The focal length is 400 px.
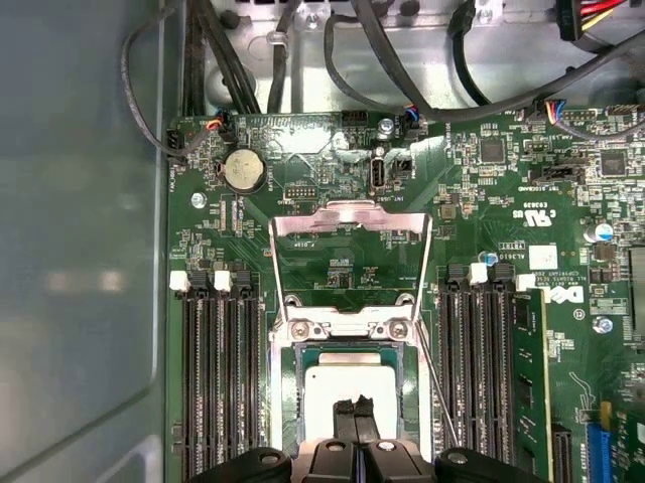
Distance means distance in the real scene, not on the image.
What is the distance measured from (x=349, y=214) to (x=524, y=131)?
0.113 meters

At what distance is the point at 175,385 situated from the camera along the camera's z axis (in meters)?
0.193

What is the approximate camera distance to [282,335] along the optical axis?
0.192m

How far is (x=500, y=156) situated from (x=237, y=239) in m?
0.136

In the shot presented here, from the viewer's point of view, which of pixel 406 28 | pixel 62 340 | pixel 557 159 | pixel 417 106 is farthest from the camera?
pixel 406 28

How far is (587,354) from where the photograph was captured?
0.187 meters

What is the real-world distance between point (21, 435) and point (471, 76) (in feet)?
0.789

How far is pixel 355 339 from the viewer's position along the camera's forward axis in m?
0.188

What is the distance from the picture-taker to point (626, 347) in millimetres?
186

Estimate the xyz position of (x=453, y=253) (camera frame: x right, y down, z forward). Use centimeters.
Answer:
(6.4, 0.3, 19.3)

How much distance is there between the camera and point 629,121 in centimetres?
19.4

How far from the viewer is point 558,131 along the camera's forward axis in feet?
0.639

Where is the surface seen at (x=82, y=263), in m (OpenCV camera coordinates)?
(-0.084, 0.006, 0.140)

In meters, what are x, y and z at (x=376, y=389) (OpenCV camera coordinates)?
(0.025, 0.065, 0.181)

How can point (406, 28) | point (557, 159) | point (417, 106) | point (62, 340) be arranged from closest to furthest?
point (62, 340) → point (417, 106) → point (557, 159) → point (406, 28)

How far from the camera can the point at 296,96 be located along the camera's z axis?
21.6 centimetres

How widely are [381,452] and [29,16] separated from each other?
0.162 m

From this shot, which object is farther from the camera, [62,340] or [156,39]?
[156,39]

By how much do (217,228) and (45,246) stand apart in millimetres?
84

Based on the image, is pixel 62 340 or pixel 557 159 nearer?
pixel 62 340

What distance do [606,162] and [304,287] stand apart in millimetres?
158

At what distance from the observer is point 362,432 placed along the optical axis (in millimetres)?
130

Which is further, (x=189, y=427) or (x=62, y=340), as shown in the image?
(x=189, y=427)
